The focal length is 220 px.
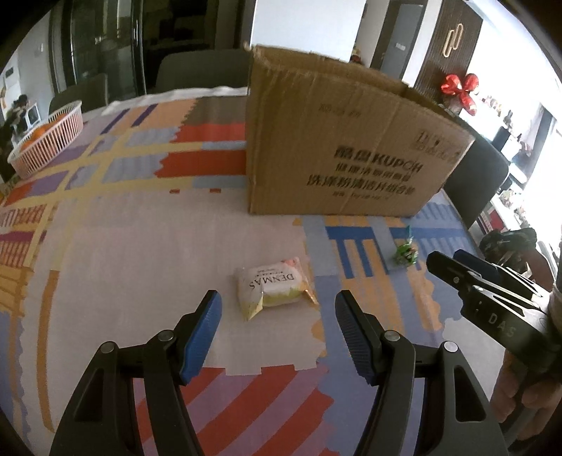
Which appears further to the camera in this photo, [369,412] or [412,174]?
[412,174]

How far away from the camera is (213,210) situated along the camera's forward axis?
8.74 inches

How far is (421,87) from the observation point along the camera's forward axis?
153.8 centimetres

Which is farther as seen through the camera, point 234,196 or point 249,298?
point 234,196

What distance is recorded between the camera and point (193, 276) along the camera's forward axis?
17.7 cm

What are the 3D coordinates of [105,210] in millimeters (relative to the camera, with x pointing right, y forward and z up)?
(-211, 201, 34)

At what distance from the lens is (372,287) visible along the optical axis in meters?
0.195

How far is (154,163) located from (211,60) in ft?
1.680

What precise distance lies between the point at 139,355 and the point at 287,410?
4.72 inches

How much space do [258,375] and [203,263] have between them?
10.7cm

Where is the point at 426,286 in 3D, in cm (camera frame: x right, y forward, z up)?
(17.1, 20.3, -5.6)

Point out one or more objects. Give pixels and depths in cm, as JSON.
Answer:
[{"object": "lollipop", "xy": [406, 253], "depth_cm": 19.9}]

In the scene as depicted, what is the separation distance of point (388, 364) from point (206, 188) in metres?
0.240

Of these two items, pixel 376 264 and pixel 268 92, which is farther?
pixel 376 264

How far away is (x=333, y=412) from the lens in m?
0.125

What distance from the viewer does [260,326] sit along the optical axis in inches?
6.37

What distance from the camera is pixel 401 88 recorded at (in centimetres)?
22.0

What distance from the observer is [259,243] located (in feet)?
0.678
